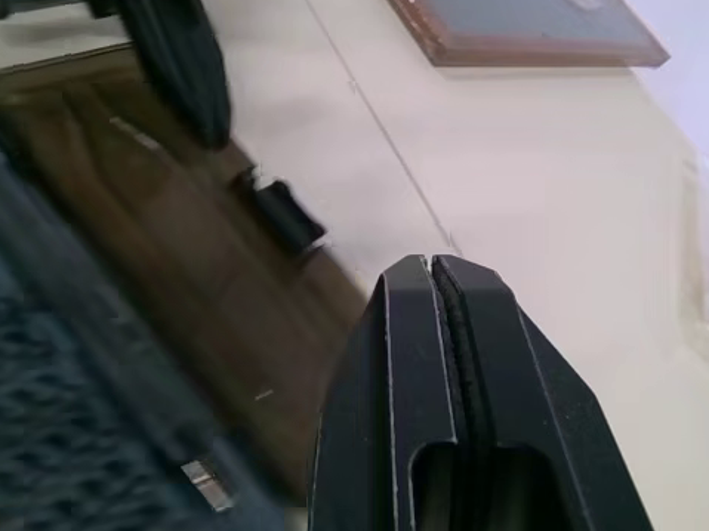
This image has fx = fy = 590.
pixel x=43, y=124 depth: 22.8 centimeters.
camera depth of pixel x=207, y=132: 23.7 centimeters.
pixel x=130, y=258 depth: 21.7 centimeters.
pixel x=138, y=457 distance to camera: 17.9 centimeters.
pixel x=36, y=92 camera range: 23.3 centimeters.
